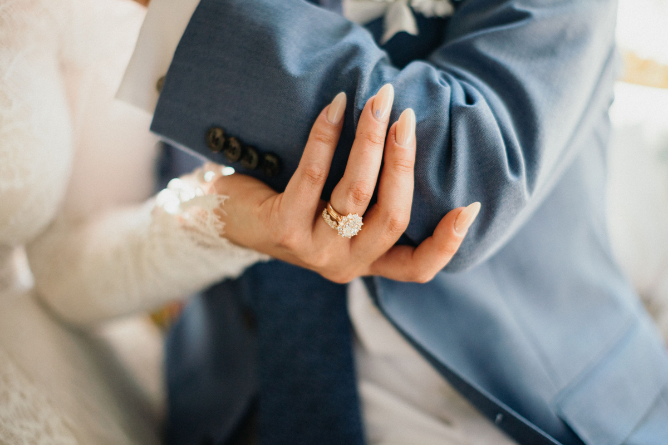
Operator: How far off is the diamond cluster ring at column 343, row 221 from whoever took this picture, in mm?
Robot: It's about 242 millimetres away.
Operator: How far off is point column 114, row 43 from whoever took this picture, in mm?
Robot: It's about 302 millimetres away.
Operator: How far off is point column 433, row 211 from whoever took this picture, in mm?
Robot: It's about 245 millimetres away.
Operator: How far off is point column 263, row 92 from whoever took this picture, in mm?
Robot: It's about 241 millimetres away.
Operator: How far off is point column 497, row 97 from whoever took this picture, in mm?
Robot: It's about 257 millimetres away.
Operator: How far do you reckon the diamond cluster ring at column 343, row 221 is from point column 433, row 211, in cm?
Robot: My estimate is 5.2 centimetres.
